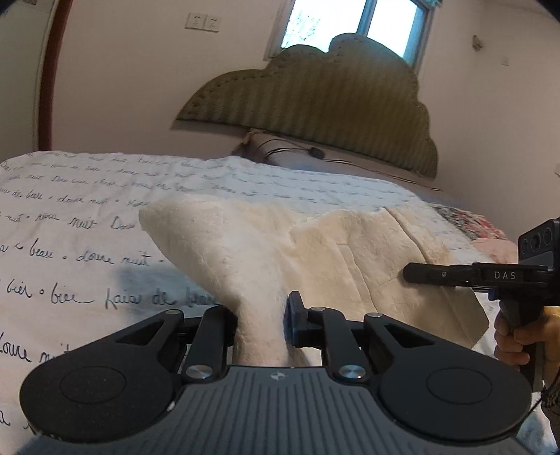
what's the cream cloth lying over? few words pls a bed with a patterned cover
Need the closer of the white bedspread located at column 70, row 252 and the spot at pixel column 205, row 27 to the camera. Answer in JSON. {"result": "white bedspread located at column 70, row 252"}
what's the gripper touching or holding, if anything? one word cloth
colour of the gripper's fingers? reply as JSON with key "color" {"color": "black"}
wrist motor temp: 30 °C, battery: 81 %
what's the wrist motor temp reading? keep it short 30 °C
